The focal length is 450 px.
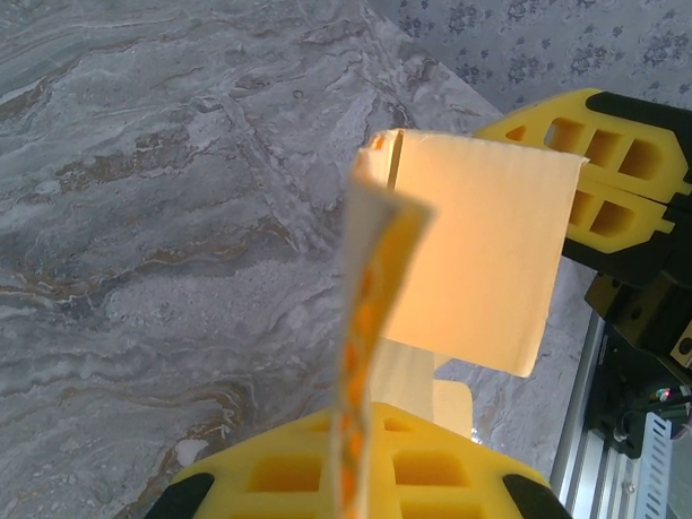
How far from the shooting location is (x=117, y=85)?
417mm

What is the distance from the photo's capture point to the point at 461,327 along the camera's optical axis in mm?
108

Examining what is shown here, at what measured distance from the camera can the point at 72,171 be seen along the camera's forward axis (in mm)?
367

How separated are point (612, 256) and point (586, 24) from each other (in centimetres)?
57.1

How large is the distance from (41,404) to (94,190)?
0.171m

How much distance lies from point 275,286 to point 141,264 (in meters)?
0.110

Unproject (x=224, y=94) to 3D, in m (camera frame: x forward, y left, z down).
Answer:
(0.461, 0.126, -0.171)

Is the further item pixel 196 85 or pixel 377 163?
pixel 196 85

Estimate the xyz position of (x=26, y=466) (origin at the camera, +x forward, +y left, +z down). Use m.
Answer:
(0.279, 0.202, 0.131)

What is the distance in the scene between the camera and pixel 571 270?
1.823ft

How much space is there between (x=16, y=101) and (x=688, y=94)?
74.9 cm

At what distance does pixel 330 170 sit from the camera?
0.474 meters

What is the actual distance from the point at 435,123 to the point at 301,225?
257 millimetres

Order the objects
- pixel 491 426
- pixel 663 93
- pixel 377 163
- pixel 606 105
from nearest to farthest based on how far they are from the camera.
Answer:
1. pixel 377 163
2. pixel 606 105
3. pixel 491 426
4. pixel 663 93

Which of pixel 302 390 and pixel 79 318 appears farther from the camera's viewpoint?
pixel 302 390

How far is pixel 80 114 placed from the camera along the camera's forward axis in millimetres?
391

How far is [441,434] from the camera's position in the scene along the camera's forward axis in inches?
2.92

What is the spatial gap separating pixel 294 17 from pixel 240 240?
32.5 cm

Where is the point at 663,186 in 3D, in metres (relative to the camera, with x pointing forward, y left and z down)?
(0.130, -0.094, -0.022)

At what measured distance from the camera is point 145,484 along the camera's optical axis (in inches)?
11.71

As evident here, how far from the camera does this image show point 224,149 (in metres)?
0.433

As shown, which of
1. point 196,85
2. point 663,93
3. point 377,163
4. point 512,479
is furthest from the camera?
point 663,93

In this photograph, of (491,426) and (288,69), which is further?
(288,69)
